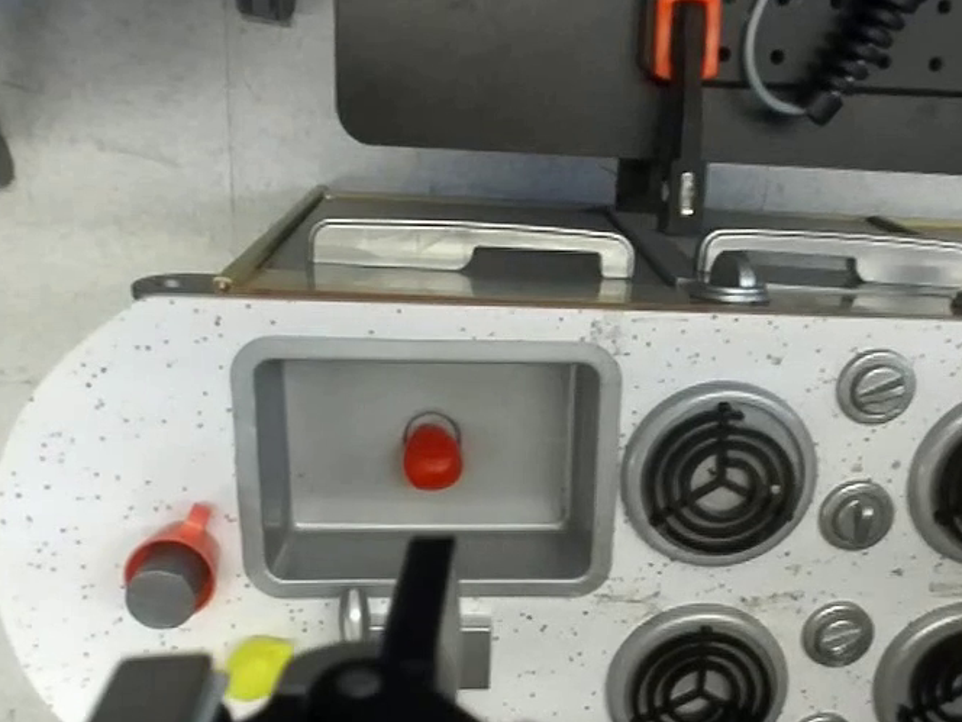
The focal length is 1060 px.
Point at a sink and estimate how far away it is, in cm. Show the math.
Pixel: (428, 348)
Edges: (235, 466), (617, 466)
Size in the image = 617 - 235 = 382 px
Real size: about 25.2 cm
Distance = focal length * real size / size in the image = 1060 * 25.2 / 382 = 69.9 cm
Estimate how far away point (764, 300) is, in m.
0.72
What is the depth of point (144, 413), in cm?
68.5
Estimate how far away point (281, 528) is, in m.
0.73
